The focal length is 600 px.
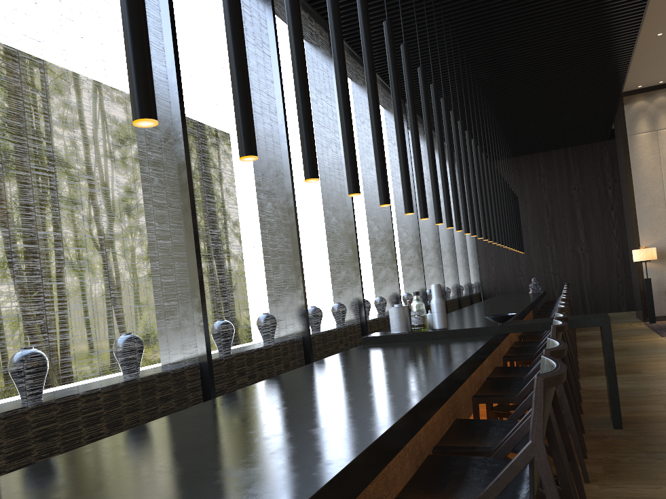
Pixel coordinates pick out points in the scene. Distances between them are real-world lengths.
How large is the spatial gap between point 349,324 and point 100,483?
187 inches

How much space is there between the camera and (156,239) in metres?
3.41

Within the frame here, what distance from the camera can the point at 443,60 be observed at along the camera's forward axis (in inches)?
310

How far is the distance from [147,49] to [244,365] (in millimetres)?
2896

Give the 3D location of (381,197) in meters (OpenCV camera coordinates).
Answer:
(0.27, -0.29, 3.39)

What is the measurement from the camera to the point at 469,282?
526 inches

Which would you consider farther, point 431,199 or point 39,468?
point 431,199

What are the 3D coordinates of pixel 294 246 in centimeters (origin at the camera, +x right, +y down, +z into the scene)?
(-32, -2, 505)

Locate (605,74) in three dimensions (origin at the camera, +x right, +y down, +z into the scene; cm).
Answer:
(408, -261, 916)

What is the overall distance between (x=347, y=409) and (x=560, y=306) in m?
3.37

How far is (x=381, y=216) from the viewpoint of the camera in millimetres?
7675

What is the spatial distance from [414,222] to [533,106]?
317 cm

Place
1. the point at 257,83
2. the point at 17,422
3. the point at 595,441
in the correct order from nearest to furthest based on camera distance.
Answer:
1. the point at 17,422
2. the point at 595,441
3. the point at 257,83

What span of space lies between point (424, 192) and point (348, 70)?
13.0 feet

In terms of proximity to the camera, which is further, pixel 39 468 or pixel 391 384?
pixel 391 384

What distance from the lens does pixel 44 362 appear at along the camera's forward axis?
2.61 meters

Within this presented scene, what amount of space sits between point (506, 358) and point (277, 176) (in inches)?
94.4

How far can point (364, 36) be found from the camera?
3.45m

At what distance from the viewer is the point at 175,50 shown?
148 inches

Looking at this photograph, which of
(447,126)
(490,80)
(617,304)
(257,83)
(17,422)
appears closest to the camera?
(17,422)

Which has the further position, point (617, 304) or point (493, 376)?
point (617, 304)

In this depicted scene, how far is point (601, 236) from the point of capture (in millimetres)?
13820

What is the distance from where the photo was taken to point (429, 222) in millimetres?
10328
